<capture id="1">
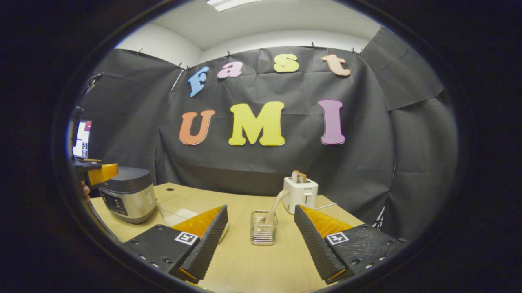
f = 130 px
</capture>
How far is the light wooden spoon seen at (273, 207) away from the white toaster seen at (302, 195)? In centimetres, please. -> The distance from the light wooden spoon seen at (273, 207) to the white toaster seen at (302, 195) is 17.8 centimeters.
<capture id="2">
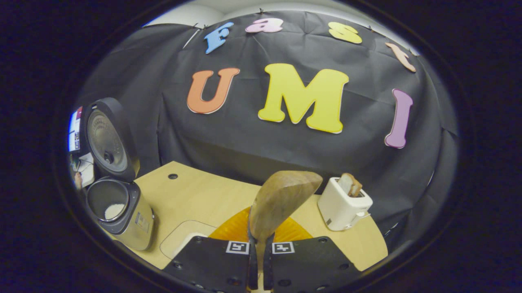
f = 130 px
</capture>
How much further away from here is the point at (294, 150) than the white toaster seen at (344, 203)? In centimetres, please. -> Seen from the camera, the point at (294, 150) lies further off than the white toaster seen at (344, 203) by about 20.2 centimeters.
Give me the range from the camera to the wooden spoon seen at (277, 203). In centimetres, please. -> The camera sees the wooden spoon seen at (277, 203) at a depth of 7.6 centimeters.
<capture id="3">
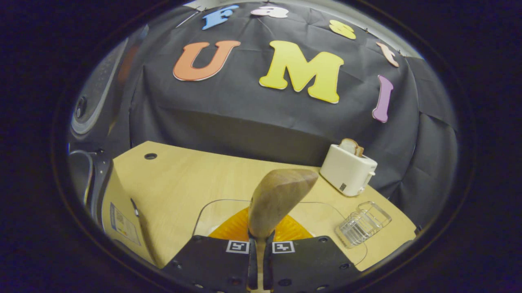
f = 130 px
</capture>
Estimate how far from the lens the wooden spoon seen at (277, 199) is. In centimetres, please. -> As far as I can tell, the wooden spoon seen at (277, 199) is 7.4 centimeters from the camera.
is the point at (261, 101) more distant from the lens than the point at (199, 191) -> Yes.
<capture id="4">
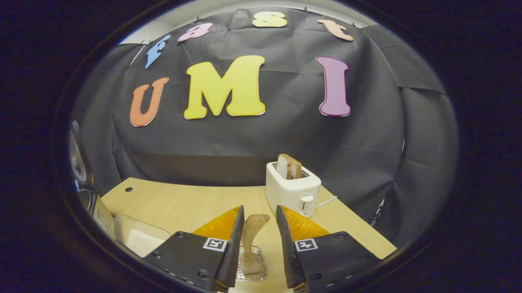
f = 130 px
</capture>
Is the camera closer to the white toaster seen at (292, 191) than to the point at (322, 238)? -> No.
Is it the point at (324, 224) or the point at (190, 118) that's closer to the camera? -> Of the point at (324, 224) and the point at (190, 118), the lower depth value goes to the point at (324, 224).
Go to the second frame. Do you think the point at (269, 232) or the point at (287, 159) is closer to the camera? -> Looking at the point at (269, 232) and the point at (287, 159), the camera sits closer to the point at (269, 232).
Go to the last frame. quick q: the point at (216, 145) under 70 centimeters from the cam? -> Yes.
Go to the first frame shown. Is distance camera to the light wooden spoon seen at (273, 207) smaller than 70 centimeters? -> Yes.
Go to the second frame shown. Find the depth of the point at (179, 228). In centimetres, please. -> The z-distance from the camera to the point at (179, 228) is 29.9 centimeters.
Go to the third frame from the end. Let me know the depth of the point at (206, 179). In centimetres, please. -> The point at (206, 179) is at a depth of 62.6 centimeters.
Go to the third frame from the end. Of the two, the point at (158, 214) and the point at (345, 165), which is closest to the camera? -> Comparing how far the point at (158, 214) and the point at (345, 165) are from the camera, the nearer is the point at (158, 214).
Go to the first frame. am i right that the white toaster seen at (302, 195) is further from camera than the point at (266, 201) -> No.
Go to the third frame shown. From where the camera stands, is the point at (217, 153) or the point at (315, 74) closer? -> Comparing the point at (217, 153) with the point at (315, 74), the nearer to the camera is the point at (315, 74).
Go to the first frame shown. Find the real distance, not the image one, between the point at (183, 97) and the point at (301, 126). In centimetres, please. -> The direct distance between the point at (183, 97) and the point at (301, 126) works out to 104.0 centimeters.
